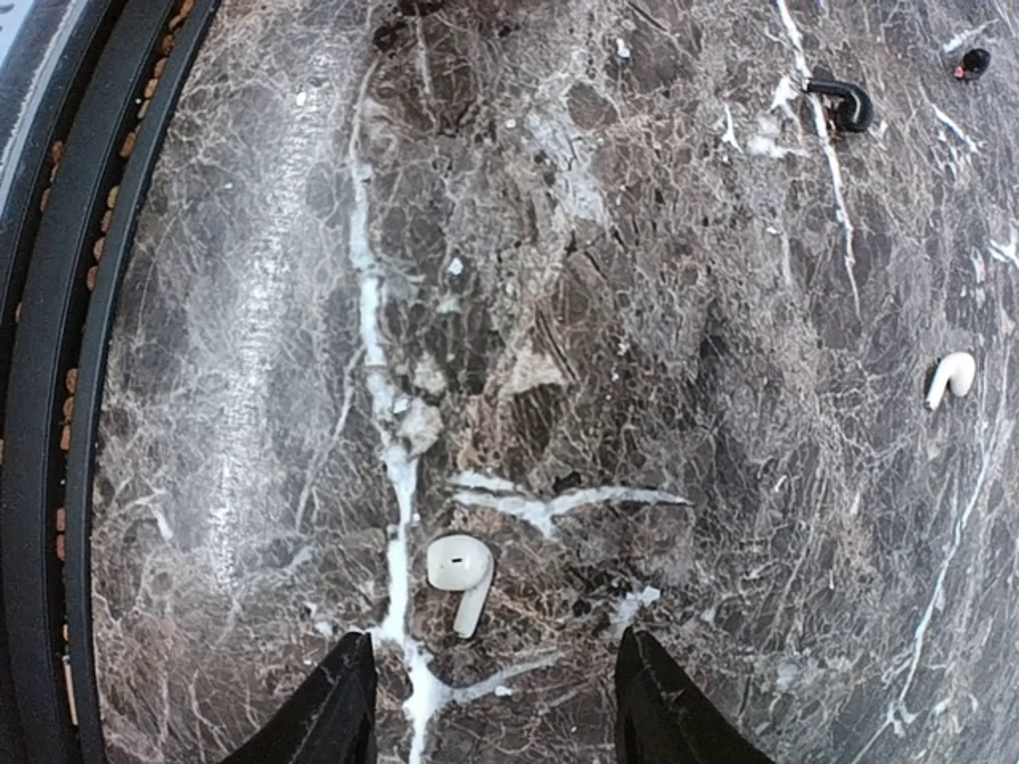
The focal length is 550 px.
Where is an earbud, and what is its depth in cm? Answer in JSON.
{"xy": [462, 565], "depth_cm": 14.5}
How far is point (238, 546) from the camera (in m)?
0.140
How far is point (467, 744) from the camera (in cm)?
14.9
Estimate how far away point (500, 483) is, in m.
0.150
